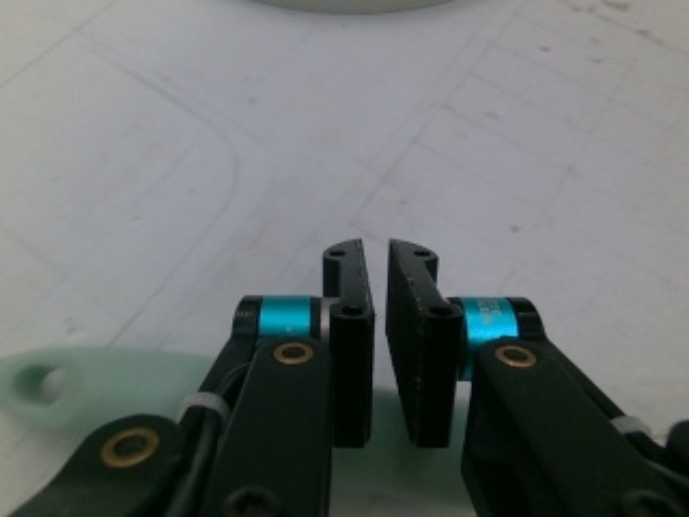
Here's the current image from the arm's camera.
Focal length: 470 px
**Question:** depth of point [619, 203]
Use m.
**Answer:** 0.153 meters

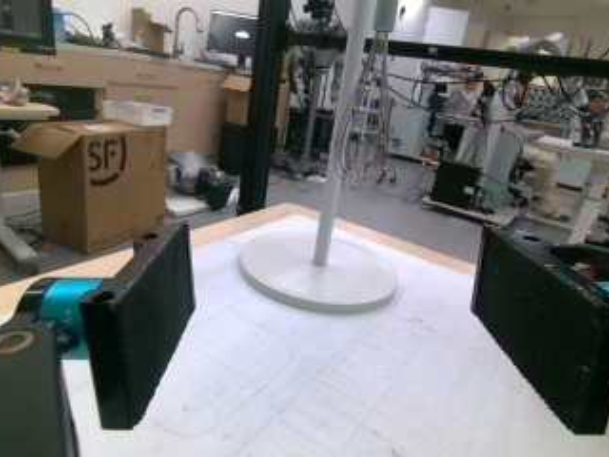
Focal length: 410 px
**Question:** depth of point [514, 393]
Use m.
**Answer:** 0.385 meters

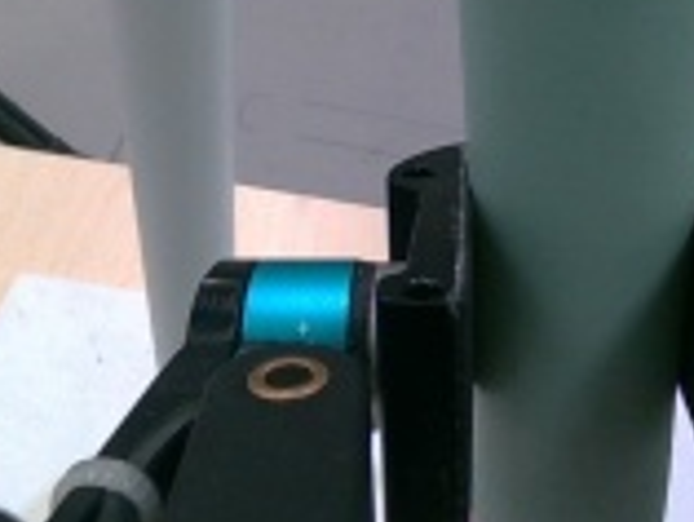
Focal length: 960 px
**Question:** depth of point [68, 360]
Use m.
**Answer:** 0.493 meters

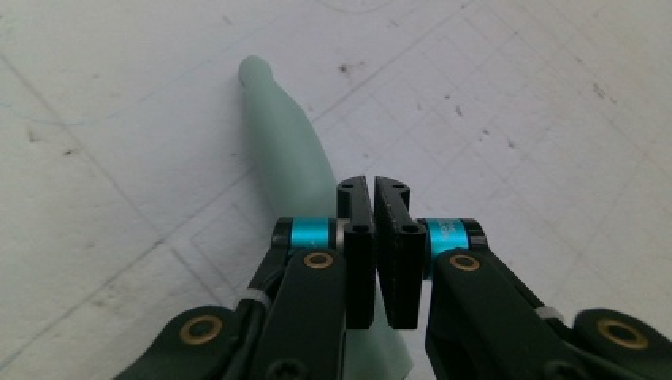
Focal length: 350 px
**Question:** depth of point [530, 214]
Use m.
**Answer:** 0.158 meters

